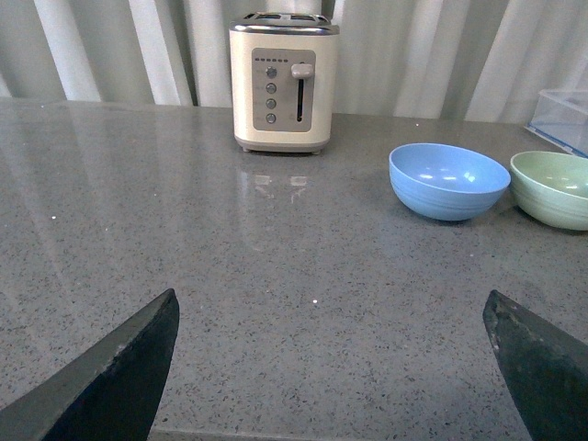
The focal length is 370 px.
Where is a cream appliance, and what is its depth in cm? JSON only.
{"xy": [282, 52], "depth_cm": 48.1}
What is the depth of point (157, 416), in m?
0.222
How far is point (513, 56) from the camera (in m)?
0.703
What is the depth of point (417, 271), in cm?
34.7
